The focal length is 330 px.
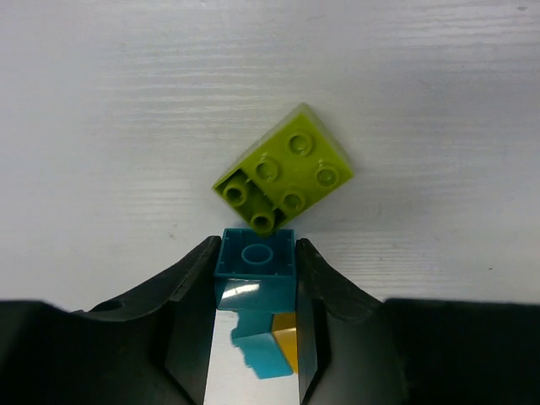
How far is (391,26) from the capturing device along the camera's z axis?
0.114 metres

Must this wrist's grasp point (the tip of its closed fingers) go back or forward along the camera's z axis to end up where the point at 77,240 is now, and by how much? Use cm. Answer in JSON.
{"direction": "forward", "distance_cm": 2.9}

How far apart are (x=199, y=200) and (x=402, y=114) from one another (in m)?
0.096

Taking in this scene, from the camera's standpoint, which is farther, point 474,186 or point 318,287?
point 474,186

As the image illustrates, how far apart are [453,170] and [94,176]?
162 millimetres

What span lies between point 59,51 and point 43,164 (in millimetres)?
55

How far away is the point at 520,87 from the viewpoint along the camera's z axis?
11.8 centimetres

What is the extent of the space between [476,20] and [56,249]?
0.723 feet

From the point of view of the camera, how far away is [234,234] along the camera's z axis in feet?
0.476

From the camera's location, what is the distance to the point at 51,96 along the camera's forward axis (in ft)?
0.464

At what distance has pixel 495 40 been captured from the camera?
113 millimetres

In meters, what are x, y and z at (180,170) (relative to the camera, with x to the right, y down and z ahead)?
(-0.040, -0.017, 0.151)

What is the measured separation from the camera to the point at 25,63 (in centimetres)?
13.6

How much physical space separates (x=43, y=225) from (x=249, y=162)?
0.128 metres

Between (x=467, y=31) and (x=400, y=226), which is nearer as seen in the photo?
(x=467, y=31)

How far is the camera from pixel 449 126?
0.418 ft

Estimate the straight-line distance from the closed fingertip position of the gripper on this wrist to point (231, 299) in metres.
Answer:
0.029

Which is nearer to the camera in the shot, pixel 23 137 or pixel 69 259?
pixel 23 137

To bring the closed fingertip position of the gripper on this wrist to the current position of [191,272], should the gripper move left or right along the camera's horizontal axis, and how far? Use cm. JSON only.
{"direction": "left", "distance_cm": 1.8}

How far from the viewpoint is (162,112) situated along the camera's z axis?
0.139 meters

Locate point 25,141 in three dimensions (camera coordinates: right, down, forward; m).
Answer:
(-0.113, -0.031, 0.153)

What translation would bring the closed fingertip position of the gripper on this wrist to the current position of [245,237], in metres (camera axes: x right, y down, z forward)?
(-0.004, -0.004, -0.004)

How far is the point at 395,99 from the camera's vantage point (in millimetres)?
126

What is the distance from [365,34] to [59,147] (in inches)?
5.56

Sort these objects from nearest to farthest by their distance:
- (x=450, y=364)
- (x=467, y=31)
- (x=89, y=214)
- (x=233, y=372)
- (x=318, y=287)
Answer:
(x=450, y=364)
(x=318, y=287)
(x=467, y=31)
(x=89, y=214)
(x=233, y=372)

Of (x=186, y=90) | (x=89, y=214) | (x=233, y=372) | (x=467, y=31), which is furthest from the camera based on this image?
(x=233, y=372)

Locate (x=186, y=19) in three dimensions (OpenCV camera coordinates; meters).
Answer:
(-0.030, -0.070, 0.121)
